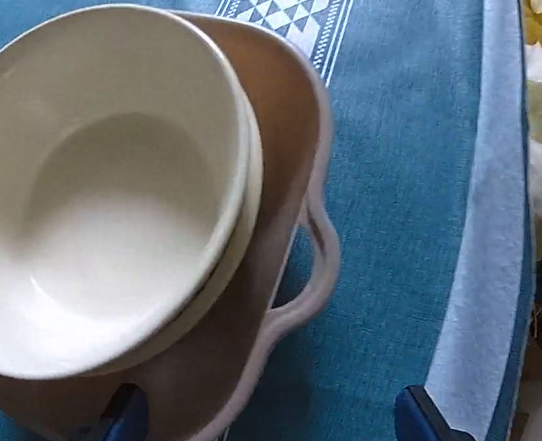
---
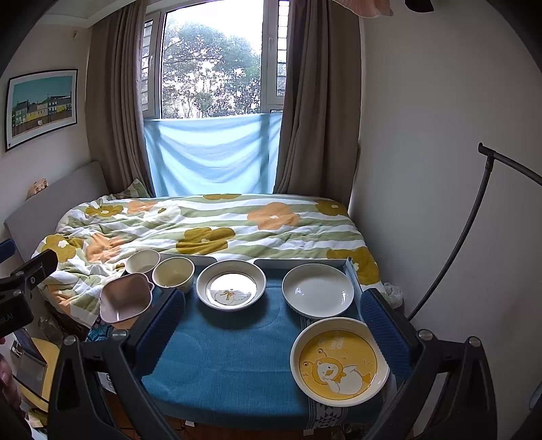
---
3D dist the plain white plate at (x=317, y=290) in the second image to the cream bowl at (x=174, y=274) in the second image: 385 mm
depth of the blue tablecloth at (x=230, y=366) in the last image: 338 mm
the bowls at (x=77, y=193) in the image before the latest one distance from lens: 142 mm
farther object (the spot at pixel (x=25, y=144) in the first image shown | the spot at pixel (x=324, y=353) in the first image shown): the spot at pixel (x=324, y=353) in the first image shown
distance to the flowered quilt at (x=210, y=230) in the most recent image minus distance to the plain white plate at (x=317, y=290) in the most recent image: 549 mm
